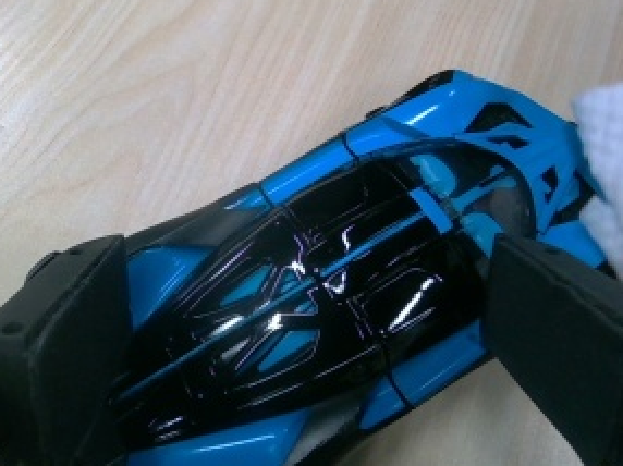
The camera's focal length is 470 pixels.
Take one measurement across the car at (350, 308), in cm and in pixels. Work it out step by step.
Actual size ≈ 6.2 cm
Edge pixels: (279, 172), (406, 413)
Size in the image = sqrt((406 - 279)^2 + (413 - 172)^2) = 272 px
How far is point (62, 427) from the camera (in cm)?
6.4
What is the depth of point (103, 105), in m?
0.16
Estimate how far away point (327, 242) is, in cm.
10.0
